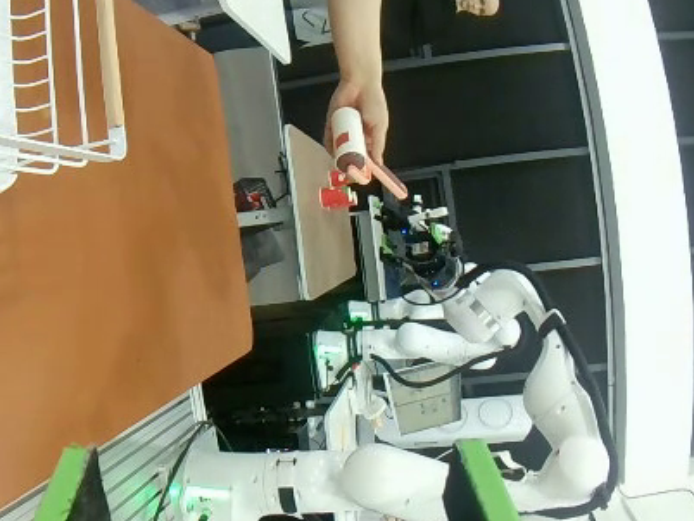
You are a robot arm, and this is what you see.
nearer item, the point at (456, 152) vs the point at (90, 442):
the point at (90, 442)
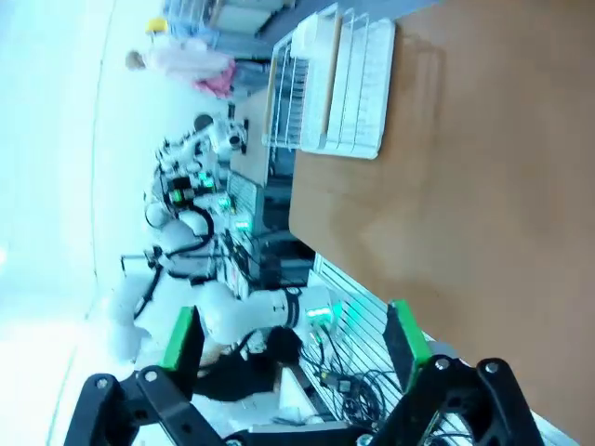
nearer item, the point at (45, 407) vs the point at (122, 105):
the point at (45, 407)
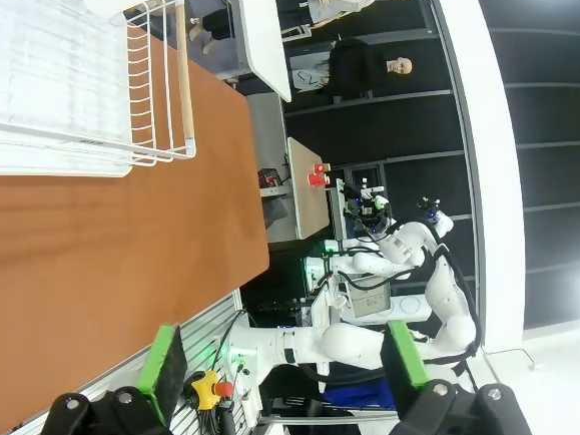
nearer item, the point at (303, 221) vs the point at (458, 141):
the point at (303, 221)
